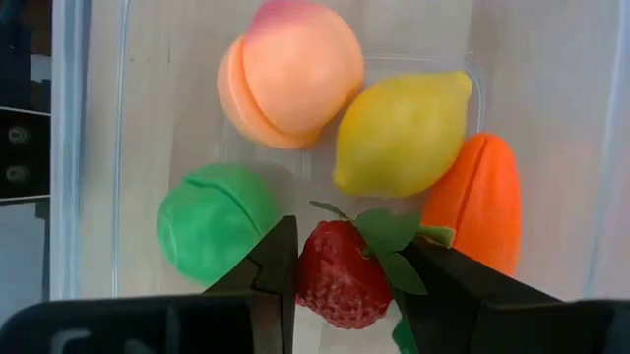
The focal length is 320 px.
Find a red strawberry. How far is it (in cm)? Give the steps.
Location: (345, 293)
Edges: (321, 316), (365, 245)
Apparent span = √((365 − 321)² + (316 − 245)²) = 84 px
Actual span ≈ 2.3 cm
Distance = focal length × actual span / apparent span = 320 × 2.3 / 84 = 8.8 cm
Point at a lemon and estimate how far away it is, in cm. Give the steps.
Location: (404, 122)
Edges: (340, 127), (463, 138)
Apparent span = √((463 − 340)² + (138 − 127)²) = 123 px
Actual span ≈ 4.1 cm
Distance = focal length × actual span / apparent span = 320 × 4.1 / 123 = 10.7 cm
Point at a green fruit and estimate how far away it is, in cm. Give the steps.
Location: (220, 212)
Edges: (170, 261), (256, 176)
Apparent span = √((256 − 170)² + (261 − 176)²) = 121 px
Actual span ≈ 4.5 cm
Distance = focal length × actual span / apparent span = 320 × 4.5 / 121 = 11.9 cm
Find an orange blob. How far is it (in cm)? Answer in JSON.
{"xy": [473, 202], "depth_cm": 10.0}
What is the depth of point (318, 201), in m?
0.151
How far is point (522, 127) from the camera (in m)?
0.136
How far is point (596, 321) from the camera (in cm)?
3.8
